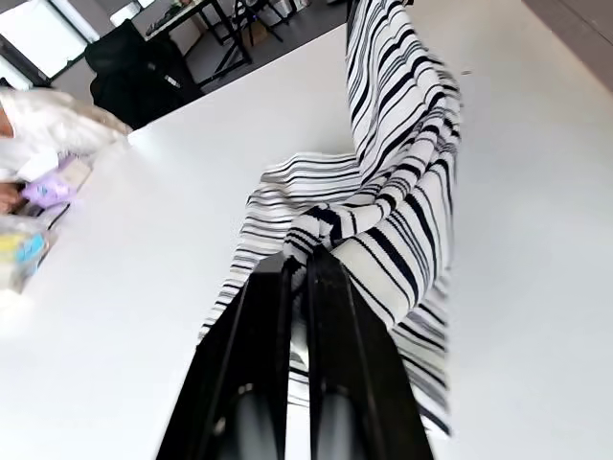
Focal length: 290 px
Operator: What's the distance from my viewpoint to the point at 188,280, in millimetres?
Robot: 297 mm.
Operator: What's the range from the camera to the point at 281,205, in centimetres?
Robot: 28.2 cm.
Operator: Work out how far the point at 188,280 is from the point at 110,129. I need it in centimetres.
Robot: 91.7 cm.
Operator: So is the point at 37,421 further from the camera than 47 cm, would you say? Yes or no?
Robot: No.
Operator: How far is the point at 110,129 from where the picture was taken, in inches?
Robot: 36.8 in.
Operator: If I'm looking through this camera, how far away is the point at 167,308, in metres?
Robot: 0.287 m.
